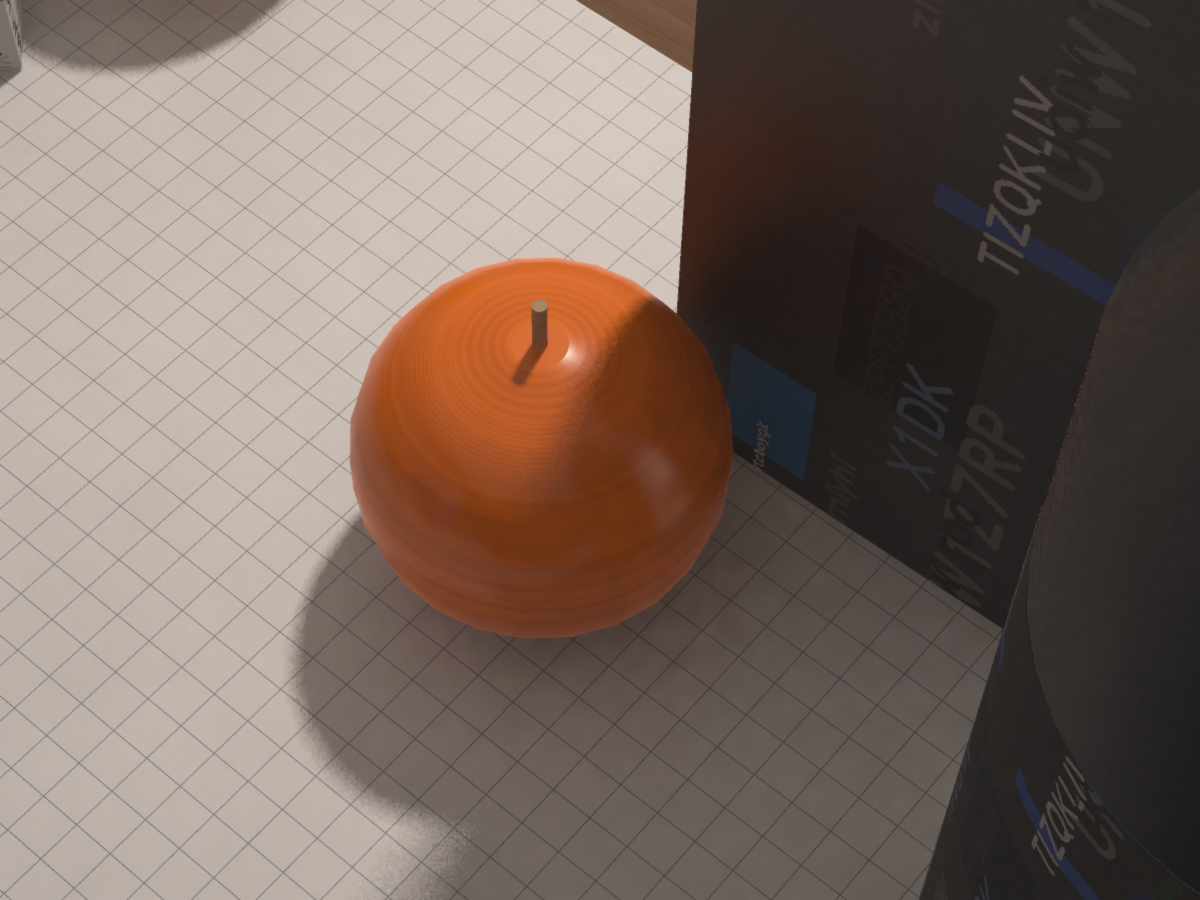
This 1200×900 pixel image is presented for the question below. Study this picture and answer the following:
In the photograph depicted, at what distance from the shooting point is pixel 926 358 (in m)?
0.38

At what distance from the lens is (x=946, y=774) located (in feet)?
1.32

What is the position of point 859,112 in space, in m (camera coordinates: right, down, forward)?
(0.038, -0.049, 0.345)

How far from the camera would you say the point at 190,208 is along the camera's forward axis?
0.47 meters

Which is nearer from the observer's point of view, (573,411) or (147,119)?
(573,411)

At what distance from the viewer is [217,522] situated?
1.402 feet

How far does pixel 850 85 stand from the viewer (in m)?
0.34

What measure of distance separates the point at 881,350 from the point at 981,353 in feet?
0.07

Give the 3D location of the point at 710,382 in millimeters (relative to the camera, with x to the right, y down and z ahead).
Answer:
(18, -11, 390)

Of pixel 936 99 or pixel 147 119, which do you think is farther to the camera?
pixel 147 119

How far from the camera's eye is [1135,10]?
0.969 feet

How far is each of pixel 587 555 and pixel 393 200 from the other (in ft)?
0.40

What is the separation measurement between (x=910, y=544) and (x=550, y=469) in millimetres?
80

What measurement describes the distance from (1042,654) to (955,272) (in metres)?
0.13

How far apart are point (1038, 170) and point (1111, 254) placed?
0.02m

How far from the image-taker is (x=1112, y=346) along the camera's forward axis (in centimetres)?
21.7

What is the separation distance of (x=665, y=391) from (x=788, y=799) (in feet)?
0.24

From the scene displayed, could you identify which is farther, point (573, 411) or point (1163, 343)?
point (573, 411)

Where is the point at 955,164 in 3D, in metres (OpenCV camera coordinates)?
(0.051, -0.041, 0.339)

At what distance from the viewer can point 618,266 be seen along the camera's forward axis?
0.46 meters

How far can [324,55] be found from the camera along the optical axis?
491 millimetres

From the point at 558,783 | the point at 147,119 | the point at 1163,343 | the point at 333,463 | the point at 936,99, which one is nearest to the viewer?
the point at 1163,343

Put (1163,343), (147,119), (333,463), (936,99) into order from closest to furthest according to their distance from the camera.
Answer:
1. (1163,343)
2. (936,99)
3. (333,463)
4. (147,119)
